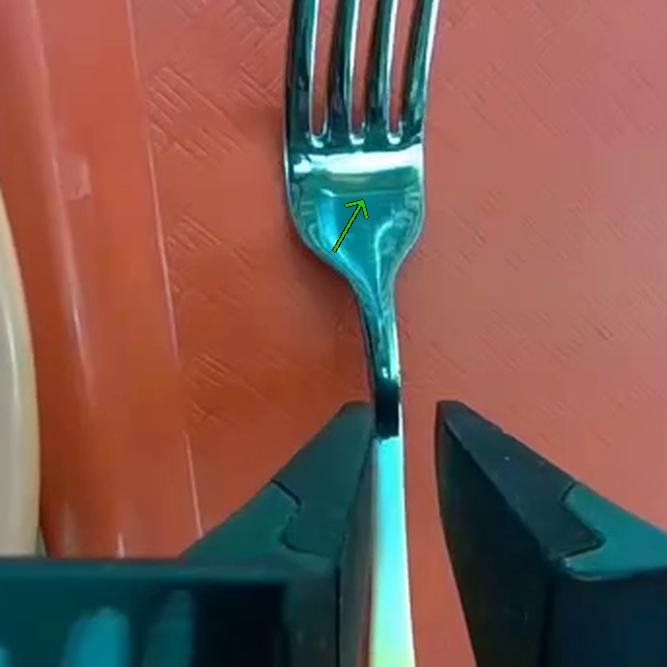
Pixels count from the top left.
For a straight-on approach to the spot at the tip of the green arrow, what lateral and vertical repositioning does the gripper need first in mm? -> 8 millimeters left; 38 millimeters up
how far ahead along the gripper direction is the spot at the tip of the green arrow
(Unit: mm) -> 15 millimeters
